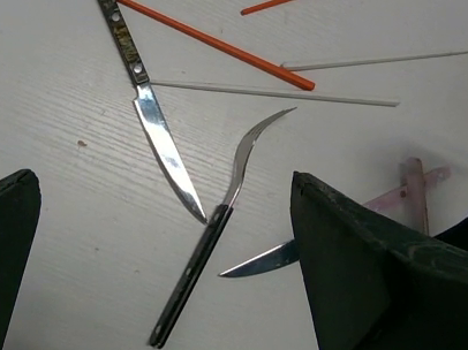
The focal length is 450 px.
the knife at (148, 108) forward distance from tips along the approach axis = 16.0 cm.
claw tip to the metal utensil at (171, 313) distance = 21.4 cm.
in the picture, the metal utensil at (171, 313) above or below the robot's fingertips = Below.
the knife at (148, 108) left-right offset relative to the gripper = 2.1 cm left.
